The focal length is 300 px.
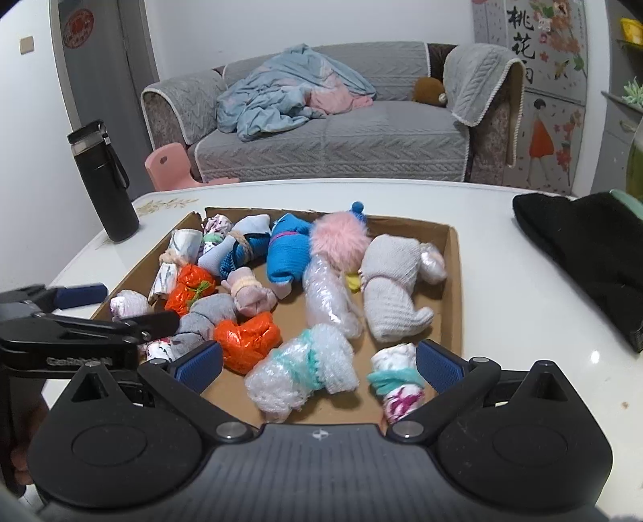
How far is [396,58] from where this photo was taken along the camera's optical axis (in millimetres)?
1258

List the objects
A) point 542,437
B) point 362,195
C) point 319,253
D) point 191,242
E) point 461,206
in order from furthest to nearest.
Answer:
point 362,195
point 461,206
point 191,242
point 319,253
point 542,437

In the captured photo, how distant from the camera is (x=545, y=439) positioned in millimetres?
42

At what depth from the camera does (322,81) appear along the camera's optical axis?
4.231 ft

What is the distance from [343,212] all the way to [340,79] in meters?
1.403

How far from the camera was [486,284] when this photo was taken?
27.9 cm

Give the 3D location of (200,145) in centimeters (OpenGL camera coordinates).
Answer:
(-54.3, 57.8, -120.8)

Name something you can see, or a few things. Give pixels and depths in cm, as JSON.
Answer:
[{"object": "sofa", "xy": [321, 133], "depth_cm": 109.9}, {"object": "cardboard tray", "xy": [453, 281], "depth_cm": 22.1}, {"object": "white table", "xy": [502, 321], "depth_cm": 24.2}]

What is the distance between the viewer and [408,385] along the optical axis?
18.2 cm

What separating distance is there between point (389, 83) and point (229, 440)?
1703mm

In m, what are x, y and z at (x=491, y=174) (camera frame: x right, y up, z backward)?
(0.725, 0.411, -1.061)

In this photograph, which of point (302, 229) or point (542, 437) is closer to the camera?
point (542, 437)

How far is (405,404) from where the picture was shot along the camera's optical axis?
17.4cm

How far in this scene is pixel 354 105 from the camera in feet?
4.233

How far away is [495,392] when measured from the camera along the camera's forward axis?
76 mm

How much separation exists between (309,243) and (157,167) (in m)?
1.037

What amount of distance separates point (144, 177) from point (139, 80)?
750 millimetres
